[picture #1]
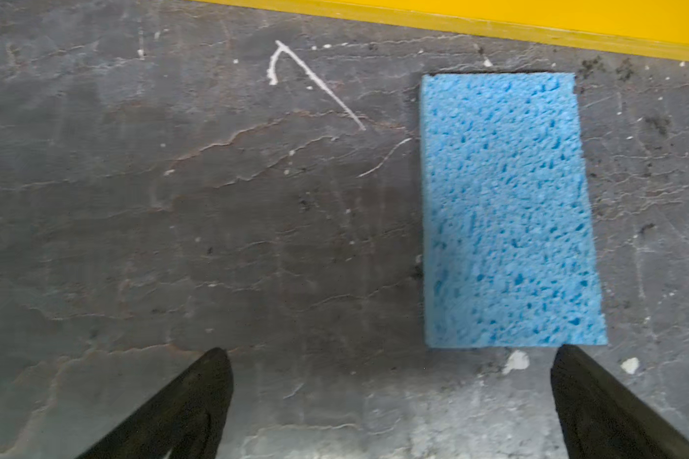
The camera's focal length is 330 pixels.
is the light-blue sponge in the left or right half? Right.
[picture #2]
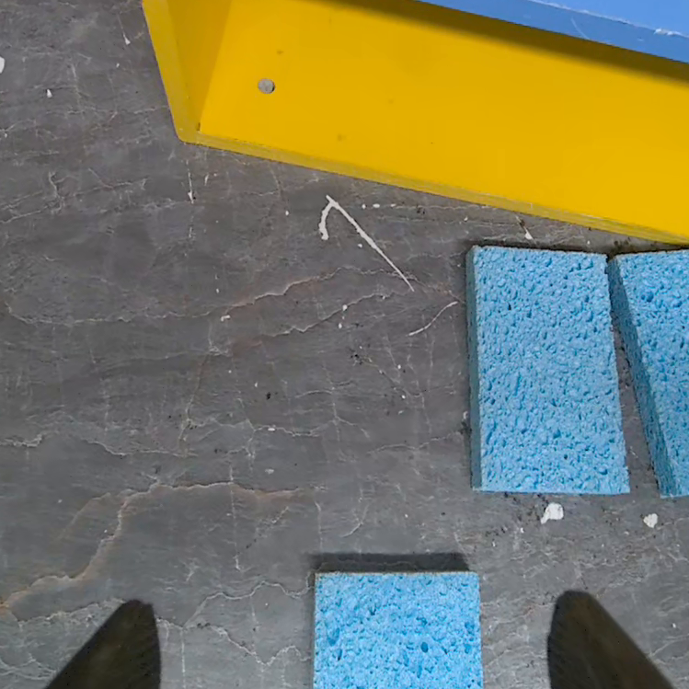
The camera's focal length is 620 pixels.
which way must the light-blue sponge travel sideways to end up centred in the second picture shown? Left.
